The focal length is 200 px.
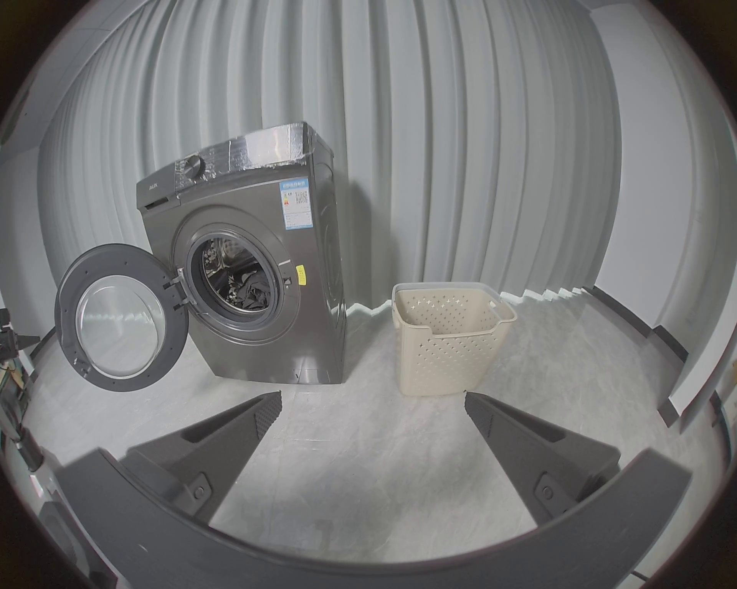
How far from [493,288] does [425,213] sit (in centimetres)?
68.5

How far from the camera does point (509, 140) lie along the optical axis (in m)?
0.742

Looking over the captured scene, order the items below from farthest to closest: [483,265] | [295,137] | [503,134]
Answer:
[483,265]
[503,134]
[295,137]

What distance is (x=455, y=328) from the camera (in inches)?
31.93

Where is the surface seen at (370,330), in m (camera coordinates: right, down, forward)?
(0.007, 0.193, 1.049)

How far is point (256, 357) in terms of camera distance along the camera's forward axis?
655 mm

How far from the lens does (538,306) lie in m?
1.162

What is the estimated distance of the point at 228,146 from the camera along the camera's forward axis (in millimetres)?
333

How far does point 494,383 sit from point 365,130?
48.55 inches

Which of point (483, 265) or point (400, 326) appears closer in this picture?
point (400, 326)

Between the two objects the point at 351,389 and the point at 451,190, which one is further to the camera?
the point at 451,190

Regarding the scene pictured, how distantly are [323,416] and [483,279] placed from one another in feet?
3.814

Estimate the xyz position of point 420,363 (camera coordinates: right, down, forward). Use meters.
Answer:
(0.159, 0.215, 0.590)

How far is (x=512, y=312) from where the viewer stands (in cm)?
54.5

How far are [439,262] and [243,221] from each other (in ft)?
3.227

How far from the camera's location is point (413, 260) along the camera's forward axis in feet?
3.601

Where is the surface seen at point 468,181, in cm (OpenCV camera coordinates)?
(51.6, -58.5, 88.3)

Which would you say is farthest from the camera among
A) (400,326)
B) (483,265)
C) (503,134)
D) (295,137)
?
(483,265)

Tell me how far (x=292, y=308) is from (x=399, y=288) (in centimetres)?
37.7

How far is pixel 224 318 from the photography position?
58.1cm

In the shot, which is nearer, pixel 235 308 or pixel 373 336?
pixel 235 308

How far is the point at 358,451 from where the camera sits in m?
0.520

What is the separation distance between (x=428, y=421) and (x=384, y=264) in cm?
79.8
